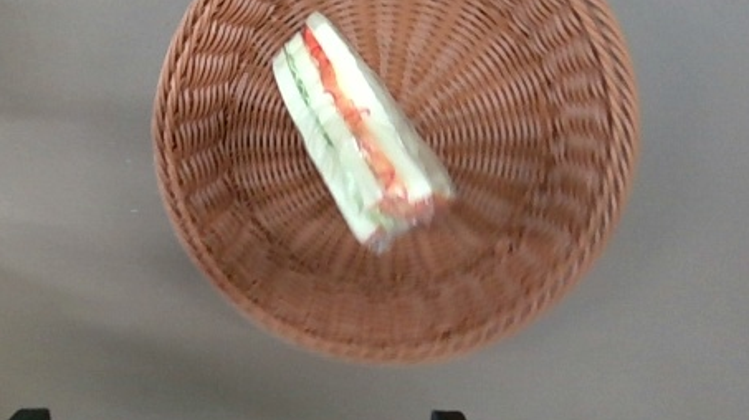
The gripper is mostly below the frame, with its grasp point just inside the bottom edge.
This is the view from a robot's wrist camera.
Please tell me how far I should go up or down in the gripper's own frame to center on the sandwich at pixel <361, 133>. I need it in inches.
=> 2.5 in up.
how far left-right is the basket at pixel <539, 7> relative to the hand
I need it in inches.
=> 6.2 in right.
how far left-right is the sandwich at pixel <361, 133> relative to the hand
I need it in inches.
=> 2.0 in right.
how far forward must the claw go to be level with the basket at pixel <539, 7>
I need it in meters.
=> ~0.235 m.
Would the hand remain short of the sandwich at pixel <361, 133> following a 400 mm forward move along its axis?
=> No.
